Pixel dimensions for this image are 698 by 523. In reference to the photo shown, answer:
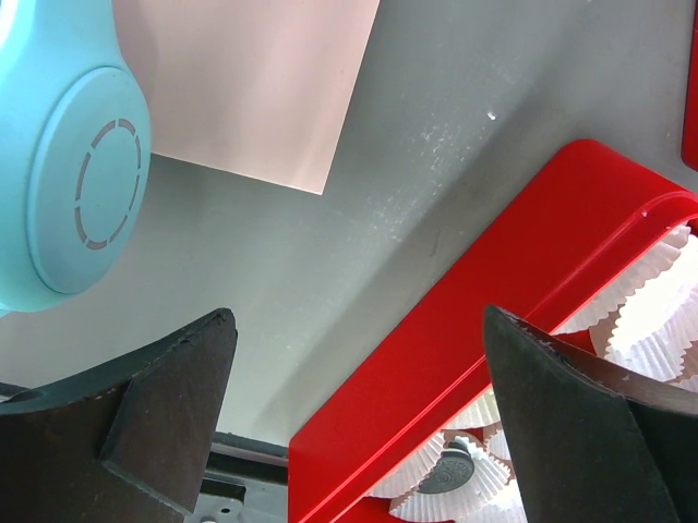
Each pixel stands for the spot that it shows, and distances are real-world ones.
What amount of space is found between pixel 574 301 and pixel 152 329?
0.613 feet

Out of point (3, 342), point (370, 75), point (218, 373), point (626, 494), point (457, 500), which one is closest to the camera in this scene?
point (626, 494)

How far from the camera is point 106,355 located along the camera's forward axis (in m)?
0.214

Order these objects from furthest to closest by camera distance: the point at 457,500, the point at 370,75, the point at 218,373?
the point at 457,500
the point at 370,75
the point at 218,373

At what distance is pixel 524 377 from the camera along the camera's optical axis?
11.0 cm

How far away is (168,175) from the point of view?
169 millimetres

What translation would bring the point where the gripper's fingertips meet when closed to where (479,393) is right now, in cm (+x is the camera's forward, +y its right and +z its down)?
(0.7, 4.5, 2.9)

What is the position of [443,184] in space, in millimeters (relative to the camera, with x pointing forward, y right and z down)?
(183, 38, -33)

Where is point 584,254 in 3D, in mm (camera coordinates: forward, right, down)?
(139, 75, -3)

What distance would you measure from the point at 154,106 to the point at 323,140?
0.186 feet

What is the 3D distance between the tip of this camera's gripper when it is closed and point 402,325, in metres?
0.072

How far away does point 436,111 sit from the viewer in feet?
0.543

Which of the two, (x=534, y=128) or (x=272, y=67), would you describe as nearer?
(x=272, y=67)

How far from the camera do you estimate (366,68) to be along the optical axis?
0.507 ft

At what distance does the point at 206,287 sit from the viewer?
0.652 ft

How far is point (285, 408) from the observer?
0.818 feet

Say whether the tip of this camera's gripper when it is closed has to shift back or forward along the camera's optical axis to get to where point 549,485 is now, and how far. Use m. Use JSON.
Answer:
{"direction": "back", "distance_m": 0.053}

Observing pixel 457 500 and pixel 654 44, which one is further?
pixel 457 500

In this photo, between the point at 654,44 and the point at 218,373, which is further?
the point at 654,44

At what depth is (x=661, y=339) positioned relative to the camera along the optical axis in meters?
0.207

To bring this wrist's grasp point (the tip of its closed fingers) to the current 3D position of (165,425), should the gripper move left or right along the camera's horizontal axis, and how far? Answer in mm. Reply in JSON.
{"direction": "left", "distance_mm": 44}

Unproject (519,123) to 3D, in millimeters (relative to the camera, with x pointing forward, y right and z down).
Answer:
(171, 67, -56)

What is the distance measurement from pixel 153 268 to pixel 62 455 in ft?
0.450

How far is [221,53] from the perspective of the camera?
134mm

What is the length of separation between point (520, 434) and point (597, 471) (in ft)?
0.124

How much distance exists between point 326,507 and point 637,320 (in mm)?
173

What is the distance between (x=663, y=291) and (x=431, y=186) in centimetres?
11.9
